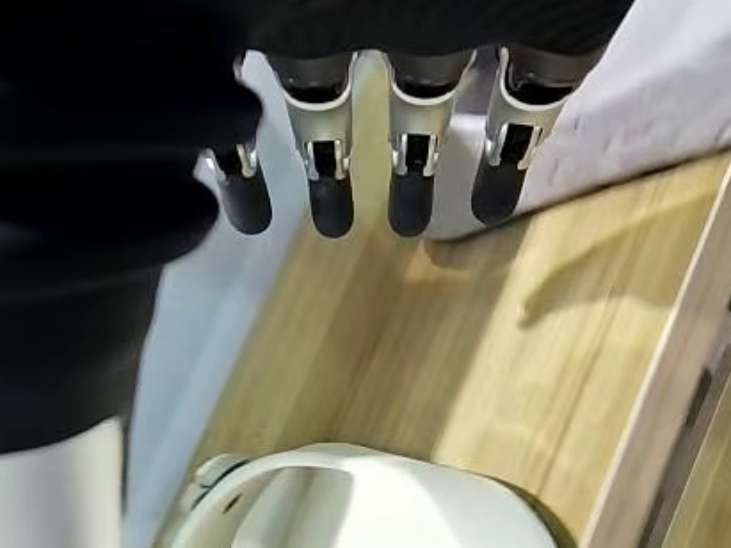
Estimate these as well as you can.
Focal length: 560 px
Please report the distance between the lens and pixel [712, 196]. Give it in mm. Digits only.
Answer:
187
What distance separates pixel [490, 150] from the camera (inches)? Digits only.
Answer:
5.9
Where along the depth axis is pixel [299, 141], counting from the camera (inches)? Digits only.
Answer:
6.2
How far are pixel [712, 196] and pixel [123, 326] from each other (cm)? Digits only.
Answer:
19.2
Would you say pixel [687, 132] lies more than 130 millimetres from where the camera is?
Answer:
Yep
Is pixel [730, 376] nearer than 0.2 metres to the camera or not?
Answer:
Nope
